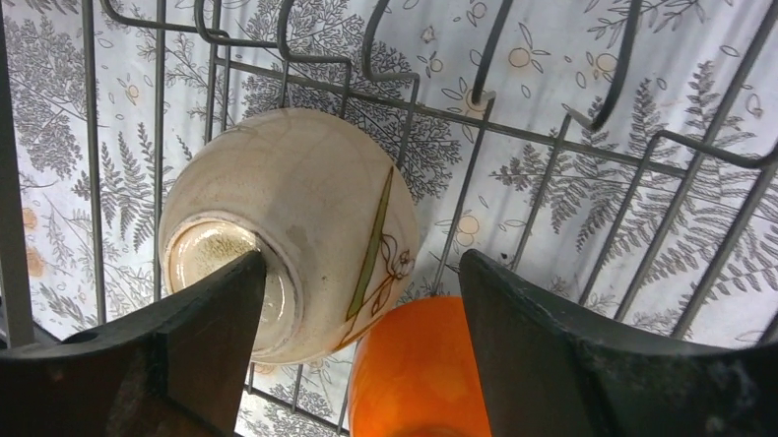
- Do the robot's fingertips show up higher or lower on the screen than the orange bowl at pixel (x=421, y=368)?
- higher
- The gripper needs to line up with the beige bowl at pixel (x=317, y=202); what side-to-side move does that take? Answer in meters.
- left by 0.016 meters
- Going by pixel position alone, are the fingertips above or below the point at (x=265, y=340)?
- above
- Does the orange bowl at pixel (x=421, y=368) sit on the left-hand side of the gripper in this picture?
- no
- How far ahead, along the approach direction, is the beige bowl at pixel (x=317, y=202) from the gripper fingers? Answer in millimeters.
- about 16 millimeters
